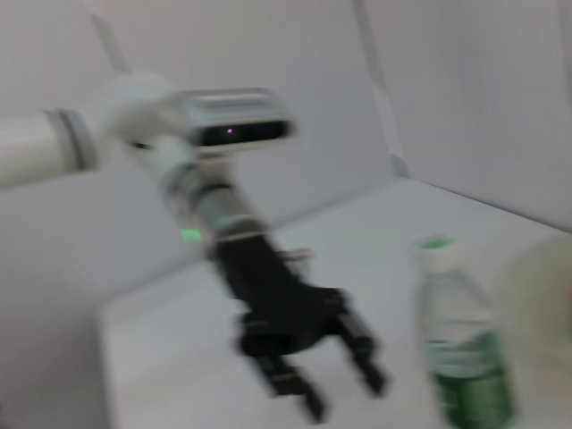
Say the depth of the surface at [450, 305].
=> Approx. 39.0 centimeters
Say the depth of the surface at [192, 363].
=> Approx. 62.2 centimeters
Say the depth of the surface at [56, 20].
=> Approx. 74.6 centimeters
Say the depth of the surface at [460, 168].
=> Approx. 78.8 centimeters
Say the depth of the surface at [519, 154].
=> Approx. 66.9 centimeters
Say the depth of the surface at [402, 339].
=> Approx. 56.4 centimeters
